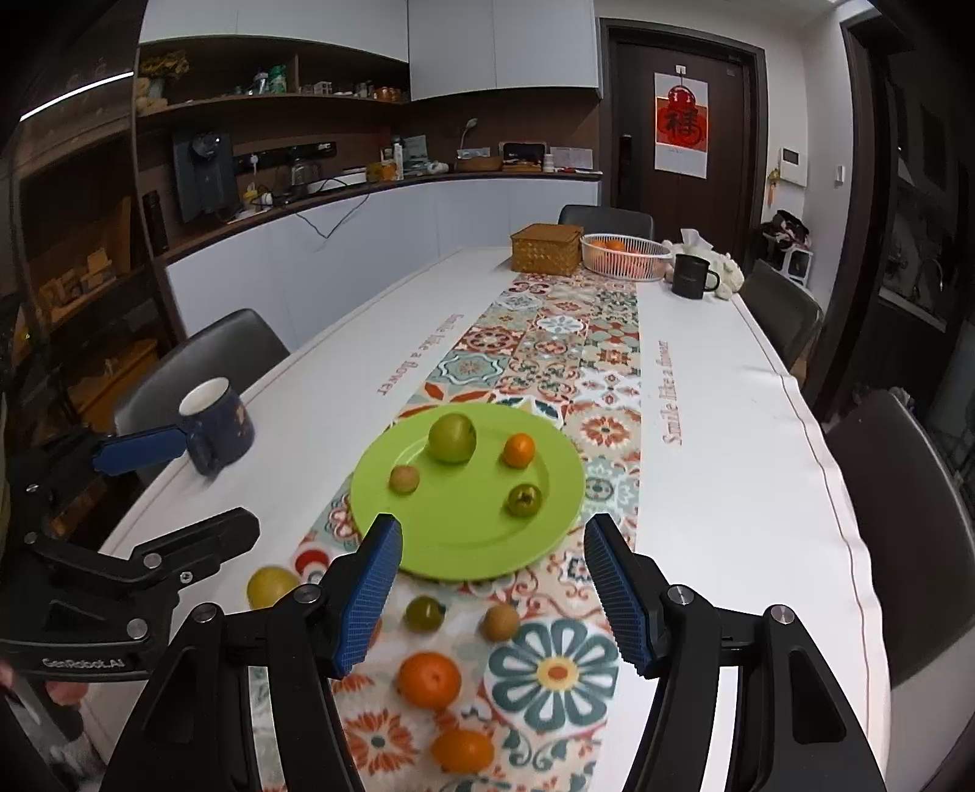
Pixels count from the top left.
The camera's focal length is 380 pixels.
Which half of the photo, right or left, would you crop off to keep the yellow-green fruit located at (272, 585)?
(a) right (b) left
(a)
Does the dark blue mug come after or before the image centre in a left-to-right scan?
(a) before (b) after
(a)
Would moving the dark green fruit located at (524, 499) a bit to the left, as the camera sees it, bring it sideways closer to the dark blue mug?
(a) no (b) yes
(b)
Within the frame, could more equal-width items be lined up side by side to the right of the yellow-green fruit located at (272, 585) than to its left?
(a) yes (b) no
(a)
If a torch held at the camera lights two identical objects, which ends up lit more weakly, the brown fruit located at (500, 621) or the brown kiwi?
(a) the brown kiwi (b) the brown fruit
(a)
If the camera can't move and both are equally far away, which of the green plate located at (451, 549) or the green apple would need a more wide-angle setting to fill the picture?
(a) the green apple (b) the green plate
(b)
